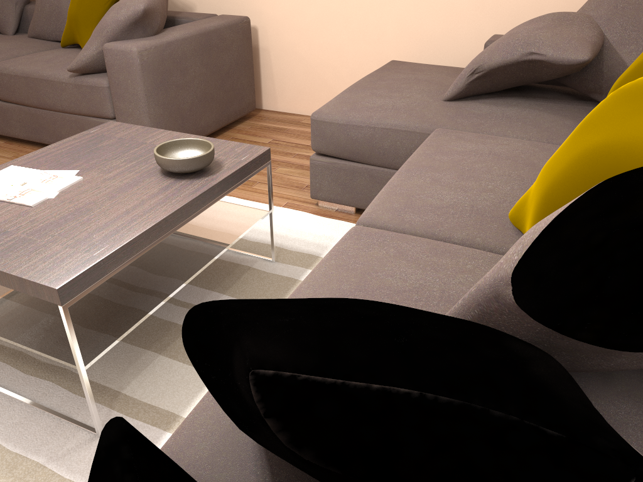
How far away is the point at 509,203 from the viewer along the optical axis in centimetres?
180

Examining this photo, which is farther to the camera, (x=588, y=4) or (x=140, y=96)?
(x=140, y=96)

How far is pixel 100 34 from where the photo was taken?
3.23 meters

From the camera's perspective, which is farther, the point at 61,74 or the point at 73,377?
the point at 61,74

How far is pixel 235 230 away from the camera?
2284mm

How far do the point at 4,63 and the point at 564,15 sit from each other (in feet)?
11.2

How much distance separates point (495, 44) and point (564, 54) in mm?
376

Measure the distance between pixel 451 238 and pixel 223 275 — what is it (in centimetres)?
116

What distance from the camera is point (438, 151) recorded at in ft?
7.32

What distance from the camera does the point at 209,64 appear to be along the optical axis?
12.2 feet

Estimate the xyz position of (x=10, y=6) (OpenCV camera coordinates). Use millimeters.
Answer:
(-2528, -1906, 4525)

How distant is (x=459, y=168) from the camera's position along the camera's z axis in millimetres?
2042

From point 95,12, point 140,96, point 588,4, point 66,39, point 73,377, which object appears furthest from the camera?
point 66,39

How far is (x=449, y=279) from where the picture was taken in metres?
1.44

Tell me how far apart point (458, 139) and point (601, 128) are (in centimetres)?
108

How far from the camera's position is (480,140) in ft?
7.71

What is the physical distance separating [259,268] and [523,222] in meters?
1.28

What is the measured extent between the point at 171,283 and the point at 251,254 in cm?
69

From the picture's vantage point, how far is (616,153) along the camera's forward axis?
1.20 meters

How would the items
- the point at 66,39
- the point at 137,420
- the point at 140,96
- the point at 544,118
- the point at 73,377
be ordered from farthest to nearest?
the point at 66,39, the point at 140,96, the point at 544,118, the point at 73,377, the point at 137,420

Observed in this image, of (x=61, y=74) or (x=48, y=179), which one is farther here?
(x=61, y=74)

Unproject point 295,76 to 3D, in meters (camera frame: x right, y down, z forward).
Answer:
(-0.20, -1.29, 4.37)

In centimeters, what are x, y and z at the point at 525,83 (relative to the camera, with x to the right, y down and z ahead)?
(100, -78, 274)
